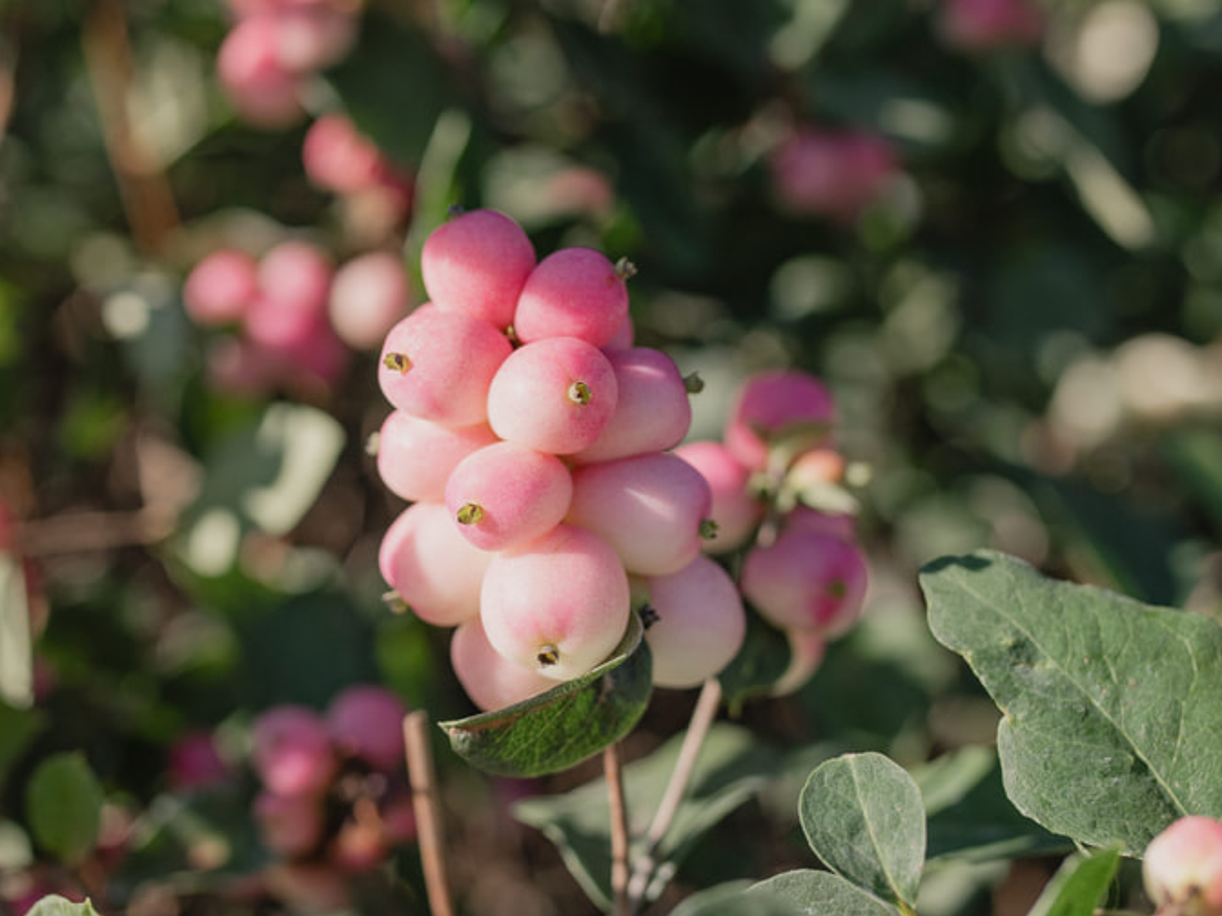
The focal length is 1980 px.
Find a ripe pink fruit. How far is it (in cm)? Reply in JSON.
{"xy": [556, 603], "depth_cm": 13.1}
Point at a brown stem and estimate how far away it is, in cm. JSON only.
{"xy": [441, 911], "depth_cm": 16.5}
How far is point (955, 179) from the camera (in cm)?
25.8
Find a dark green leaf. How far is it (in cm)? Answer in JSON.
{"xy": [1113, 703], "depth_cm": 14.1}
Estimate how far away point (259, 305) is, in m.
0.23
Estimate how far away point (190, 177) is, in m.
0.27
